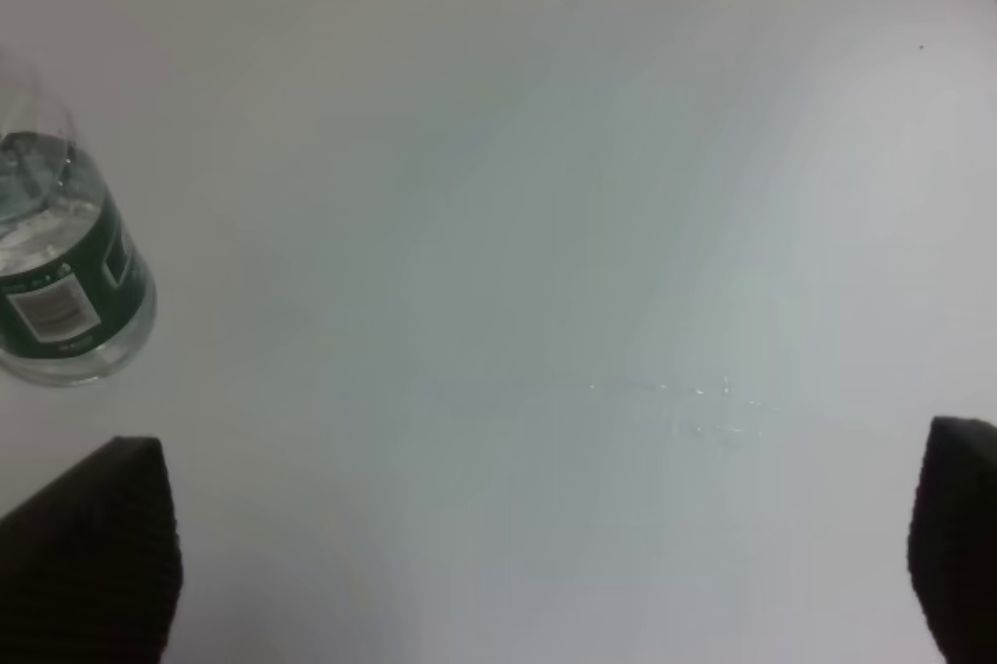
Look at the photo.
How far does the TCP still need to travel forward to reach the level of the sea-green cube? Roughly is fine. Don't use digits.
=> Sea-green cube not found
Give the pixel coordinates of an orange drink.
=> Not in the image
